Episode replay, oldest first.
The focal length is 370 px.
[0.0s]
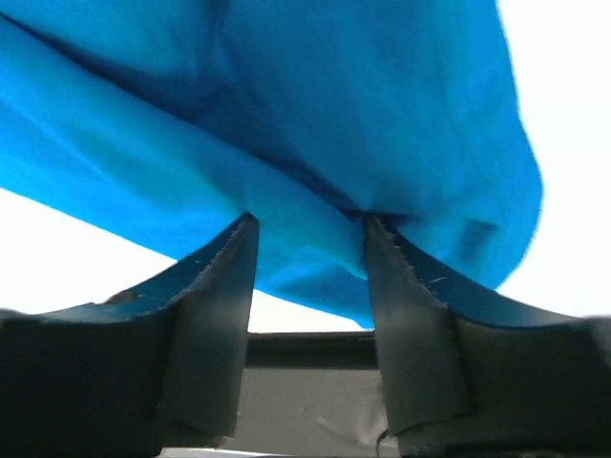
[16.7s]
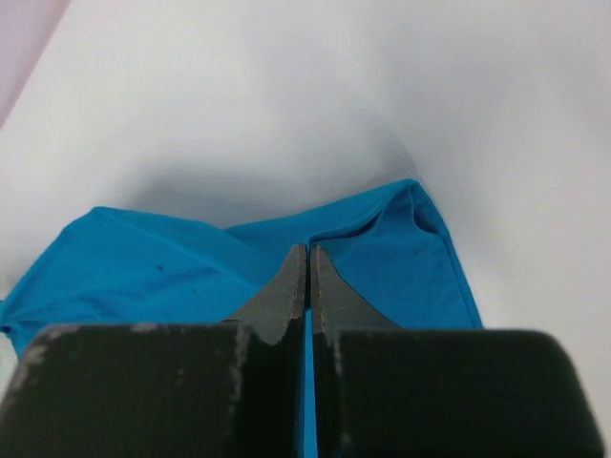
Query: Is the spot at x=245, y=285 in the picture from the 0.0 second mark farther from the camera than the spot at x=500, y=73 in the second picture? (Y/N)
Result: N
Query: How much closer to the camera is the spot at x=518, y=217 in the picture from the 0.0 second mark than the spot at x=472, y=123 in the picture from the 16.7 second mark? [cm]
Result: 8.5 cm
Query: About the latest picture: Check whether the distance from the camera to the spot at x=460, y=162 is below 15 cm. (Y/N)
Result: N
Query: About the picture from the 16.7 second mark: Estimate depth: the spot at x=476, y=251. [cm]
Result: 23.5 cm
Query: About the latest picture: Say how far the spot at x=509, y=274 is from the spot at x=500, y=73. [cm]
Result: 12.9 cm
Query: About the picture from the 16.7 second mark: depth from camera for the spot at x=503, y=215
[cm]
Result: 22.7 cm
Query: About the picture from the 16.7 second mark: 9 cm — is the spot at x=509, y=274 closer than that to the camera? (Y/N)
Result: N
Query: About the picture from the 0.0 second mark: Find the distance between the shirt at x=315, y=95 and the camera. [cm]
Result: 12.7 cm
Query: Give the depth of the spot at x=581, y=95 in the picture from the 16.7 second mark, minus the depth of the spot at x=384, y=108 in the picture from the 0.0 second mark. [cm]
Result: 7.7 cm
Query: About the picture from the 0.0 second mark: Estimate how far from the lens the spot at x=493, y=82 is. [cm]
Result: 12.0 cm
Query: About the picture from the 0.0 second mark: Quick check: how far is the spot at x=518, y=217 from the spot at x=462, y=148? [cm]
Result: 4.2 cm
